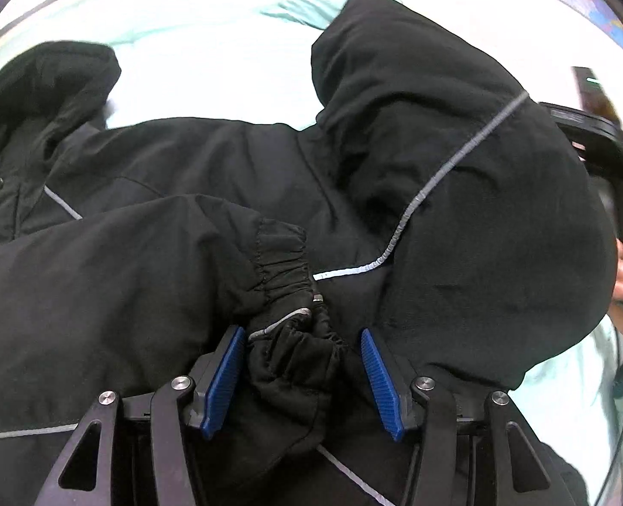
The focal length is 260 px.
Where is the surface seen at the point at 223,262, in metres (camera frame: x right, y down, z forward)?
(-0.038, 0.004, 0.108)

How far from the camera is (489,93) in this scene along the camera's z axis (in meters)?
0.090

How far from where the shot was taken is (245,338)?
0.107 m

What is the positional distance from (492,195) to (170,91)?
291 mm

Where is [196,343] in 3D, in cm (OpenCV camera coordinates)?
(-4.4, 3.5, 9.1)

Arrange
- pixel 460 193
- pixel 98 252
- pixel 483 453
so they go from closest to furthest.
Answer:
1. pixel 483 453
2. pixel 98 252
3. pixel 460 193

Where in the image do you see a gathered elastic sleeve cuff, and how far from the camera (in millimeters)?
(286, 262), 118 millimeters

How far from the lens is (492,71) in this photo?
8.7 cm

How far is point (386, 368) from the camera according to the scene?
0.085m

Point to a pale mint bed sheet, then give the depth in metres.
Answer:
(192,56), 0.282 metres

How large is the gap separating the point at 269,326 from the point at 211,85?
0.251m

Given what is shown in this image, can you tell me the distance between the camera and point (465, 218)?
102 millimetres

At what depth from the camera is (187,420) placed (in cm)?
5.9

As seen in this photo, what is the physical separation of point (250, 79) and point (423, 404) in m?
0.306

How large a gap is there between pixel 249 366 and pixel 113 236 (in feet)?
0.259

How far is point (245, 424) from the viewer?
0.287 ft

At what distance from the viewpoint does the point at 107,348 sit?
0.071 m

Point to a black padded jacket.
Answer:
[209, 171]

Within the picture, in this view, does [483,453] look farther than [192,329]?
No

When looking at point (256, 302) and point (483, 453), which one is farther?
point (256, 302)
